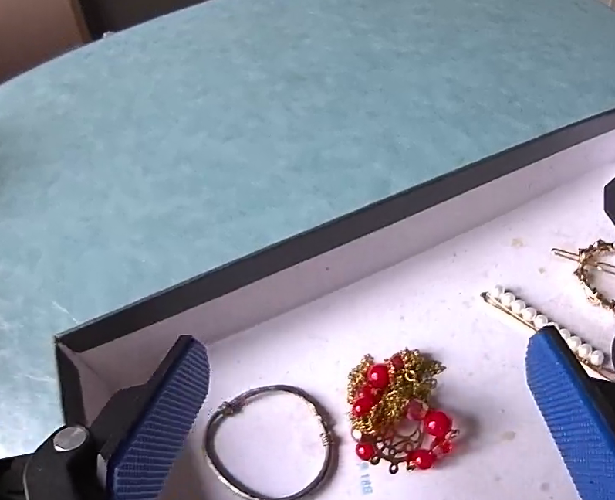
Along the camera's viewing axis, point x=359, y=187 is 0.24 metres out.
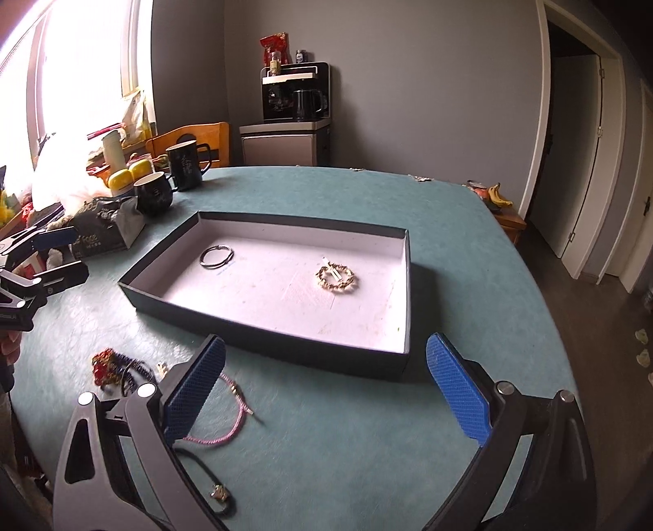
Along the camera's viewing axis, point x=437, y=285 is 0.26 metres out.
